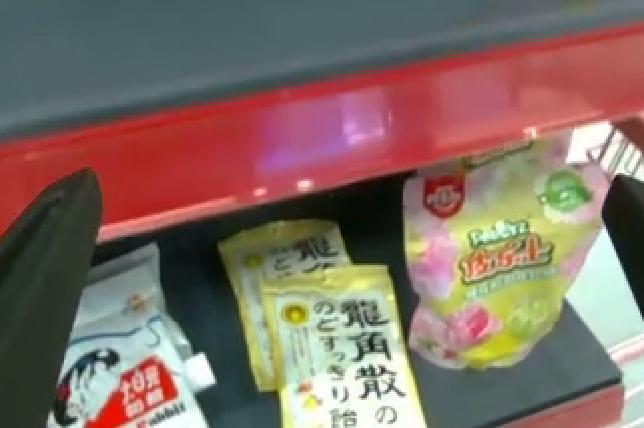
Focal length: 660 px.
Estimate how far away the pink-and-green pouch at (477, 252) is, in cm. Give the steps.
Real size ≈ 15.9 cm
Edge pixels: (406, 257), (591, 245)
Apparent size = √((591 − 406)² + (257 − 245)²) = 185 px
Distance = focal length × real size / apparent size = 660 × 15.9 / 185 = 56.7 cm
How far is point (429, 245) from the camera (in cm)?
54.0
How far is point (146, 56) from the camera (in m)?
0.252
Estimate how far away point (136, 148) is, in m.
0.231
